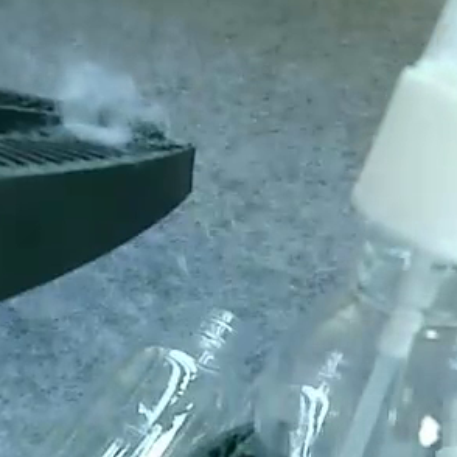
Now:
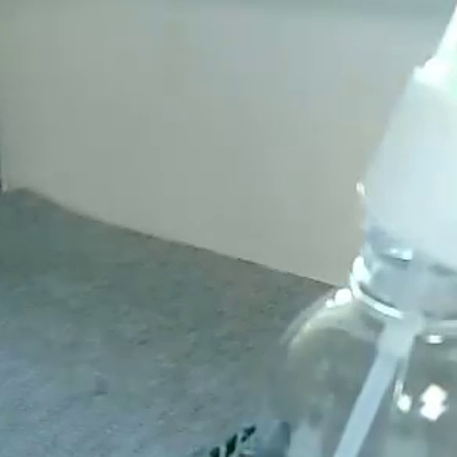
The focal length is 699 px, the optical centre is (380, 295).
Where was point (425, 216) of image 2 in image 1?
moved
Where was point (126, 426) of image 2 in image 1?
[215, 124]
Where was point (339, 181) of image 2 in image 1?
out of view
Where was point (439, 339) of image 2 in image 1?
moved
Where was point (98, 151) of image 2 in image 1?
out of view
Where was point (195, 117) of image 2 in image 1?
out of view
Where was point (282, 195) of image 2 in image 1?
out of view
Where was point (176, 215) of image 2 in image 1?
out of view
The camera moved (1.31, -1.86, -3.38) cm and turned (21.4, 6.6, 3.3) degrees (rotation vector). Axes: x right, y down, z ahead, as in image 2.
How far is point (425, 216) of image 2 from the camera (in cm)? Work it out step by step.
In image 1: it moved, so can't triangulate
Depth: about 7.5 cm
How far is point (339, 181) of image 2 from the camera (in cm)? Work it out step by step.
In image 1: out of view, so can't triangulate
Depth: about 53.2 cm
